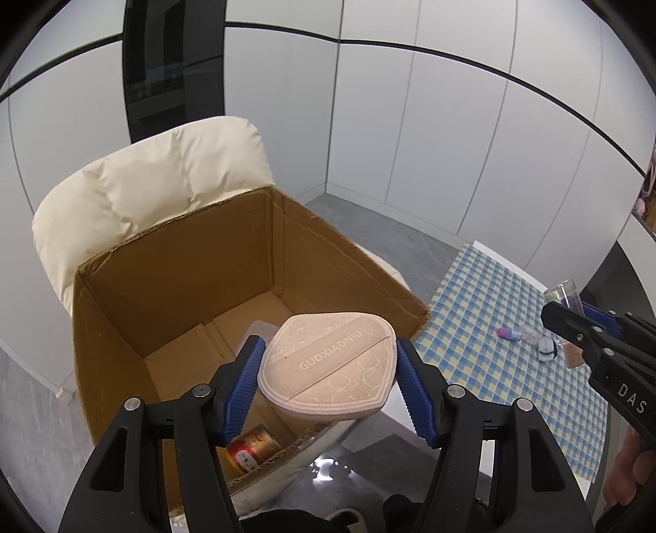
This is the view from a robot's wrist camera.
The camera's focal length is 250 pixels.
> Range to the beige powder puff seen at (328, 369)?
102 millimetres
> Which is at less depth: the open cardboard box seen at (123, 328) or the cream armchair seen at (144, 185)?
the open cardboard box
> Let me know the depth of the spot at (420, 290).
1103 millimetres
> From the camera's viewpoint, is the gold-red can seen at (252, 447) closer in than the spot at (280, 160)? True or false?
true
> For the log: distance between the spot at (364, 265) and the gold-red can seen at (252, 447)?
248 millimetres
> The spot at (461, 328) — depth?
406 millimetres
> What distance is the spot at (283, 238) from the camera at?
375 millimetres
> How much farther off is the spot at (370, 206) than the spot at (511, 351)?
1163 millimetres
